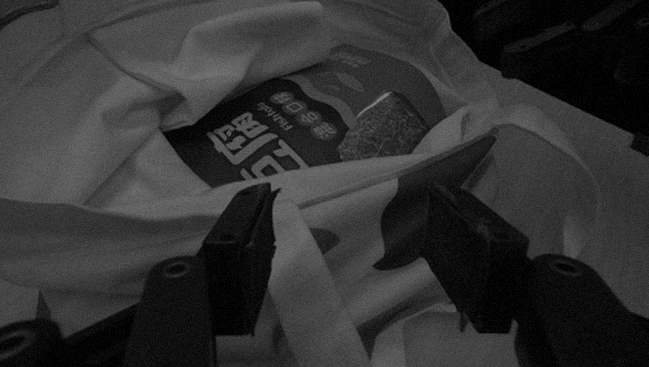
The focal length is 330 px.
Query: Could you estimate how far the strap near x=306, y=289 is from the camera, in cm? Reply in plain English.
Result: The camera is 12.2 centimetres from the strap near x=306, y=289.
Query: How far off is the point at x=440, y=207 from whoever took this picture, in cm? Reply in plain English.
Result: About 9.2 centimetres.
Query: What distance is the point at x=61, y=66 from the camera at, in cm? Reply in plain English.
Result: About 18.9 centimetres from the camera.
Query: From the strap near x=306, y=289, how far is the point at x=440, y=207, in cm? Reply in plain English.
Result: I'd say 5.9 centimetres.
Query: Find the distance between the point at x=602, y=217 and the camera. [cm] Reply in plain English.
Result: Depth: 32.0 centimetres.
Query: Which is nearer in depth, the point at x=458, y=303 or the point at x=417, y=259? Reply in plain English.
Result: The point at x=458, y=303, by the look of it.
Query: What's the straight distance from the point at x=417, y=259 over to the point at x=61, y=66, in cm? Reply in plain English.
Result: Roughly 23.6 centimetres.
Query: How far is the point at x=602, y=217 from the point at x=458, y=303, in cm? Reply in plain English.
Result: Just about 33.7 centimetres.
